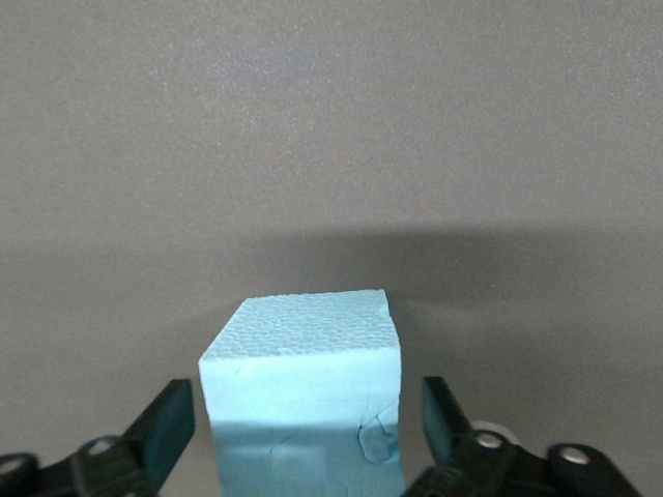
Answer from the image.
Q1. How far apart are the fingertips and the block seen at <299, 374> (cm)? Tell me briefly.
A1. approx 6.3 cm

